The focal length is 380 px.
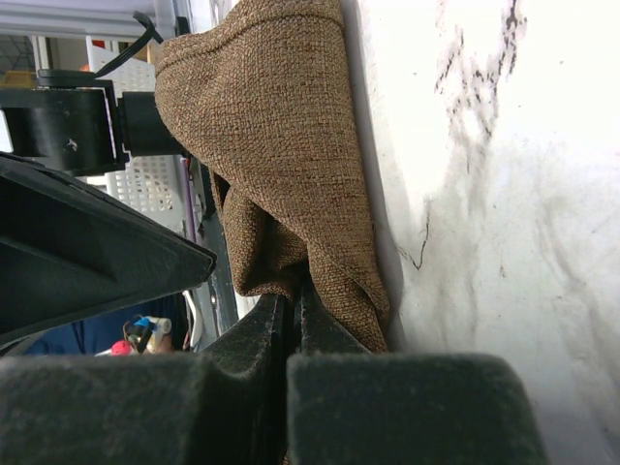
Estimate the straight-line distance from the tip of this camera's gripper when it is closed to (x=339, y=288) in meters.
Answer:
0.046

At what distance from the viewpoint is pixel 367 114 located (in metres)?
0.106

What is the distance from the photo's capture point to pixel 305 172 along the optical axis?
0.103 m

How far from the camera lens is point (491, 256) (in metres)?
0.074

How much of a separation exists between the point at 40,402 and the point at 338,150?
3.45 inches

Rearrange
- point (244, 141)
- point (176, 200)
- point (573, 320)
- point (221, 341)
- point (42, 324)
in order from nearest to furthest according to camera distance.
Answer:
point (573, 320), point (221, 341), point (244, 141), point (42, 324), point (176, 200)

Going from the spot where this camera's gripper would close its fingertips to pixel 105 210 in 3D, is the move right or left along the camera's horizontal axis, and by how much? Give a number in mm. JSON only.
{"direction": "left", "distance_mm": 68}

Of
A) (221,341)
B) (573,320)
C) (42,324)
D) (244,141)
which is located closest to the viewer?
(573,320)

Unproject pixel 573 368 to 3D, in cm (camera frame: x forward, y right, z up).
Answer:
(6.2, 4.3, -2.2)

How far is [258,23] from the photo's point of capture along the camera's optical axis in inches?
4.16

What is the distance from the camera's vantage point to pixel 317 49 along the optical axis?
0.104 metres

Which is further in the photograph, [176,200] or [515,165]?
[176,200]

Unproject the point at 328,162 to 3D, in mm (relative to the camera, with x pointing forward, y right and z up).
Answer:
(104, 4, 20)

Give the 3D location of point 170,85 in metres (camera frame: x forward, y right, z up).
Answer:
(0.121, -0.046, 0.048)

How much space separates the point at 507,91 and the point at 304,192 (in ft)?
0.178

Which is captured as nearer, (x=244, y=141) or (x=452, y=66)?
(x=452, y=66)

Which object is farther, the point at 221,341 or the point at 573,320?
the point at 221,341

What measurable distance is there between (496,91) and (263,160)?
6.0 cm

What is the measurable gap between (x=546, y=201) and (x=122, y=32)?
2.420 ft

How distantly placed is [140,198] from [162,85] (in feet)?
1.727

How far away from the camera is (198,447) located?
37 millimetres

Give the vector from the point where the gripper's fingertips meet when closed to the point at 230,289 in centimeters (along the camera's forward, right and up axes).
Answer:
(19.7, -7.0, -3.0)

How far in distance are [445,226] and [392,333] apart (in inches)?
1.59

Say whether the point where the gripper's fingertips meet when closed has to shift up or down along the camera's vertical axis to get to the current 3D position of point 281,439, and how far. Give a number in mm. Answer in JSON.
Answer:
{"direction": "down", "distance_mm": 19}

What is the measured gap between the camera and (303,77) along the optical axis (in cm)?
10.3

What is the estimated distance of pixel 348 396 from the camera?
1.20 inches

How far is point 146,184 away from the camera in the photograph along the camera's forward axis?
606 millimetres
